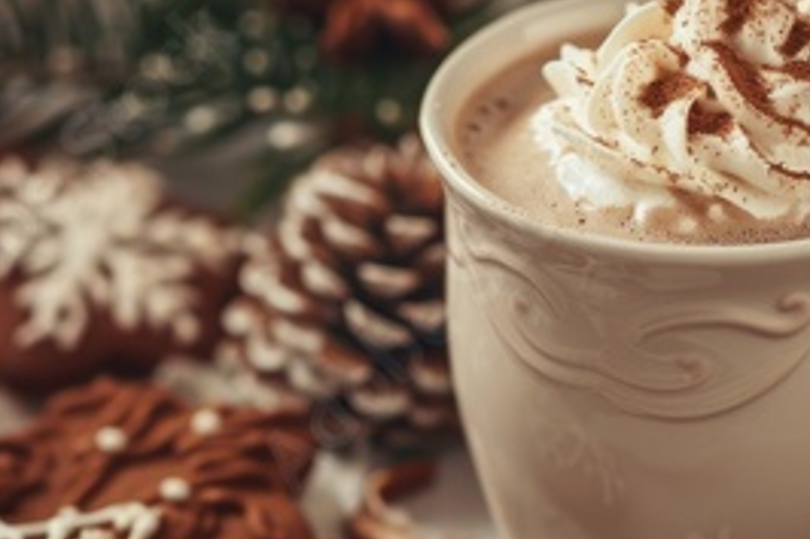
Question: Hey, how wide's the pine cone located at 351,299, in millimeters?
Answer: 41 mm

Question: The white ceramic mug or the pine cone located at 351,299, farther from camera?
Answer: the pine cone

Question: Where along the depth axis is the hot chocolate drink, counting from the camera, in millimeters?
Answer: 470 mm

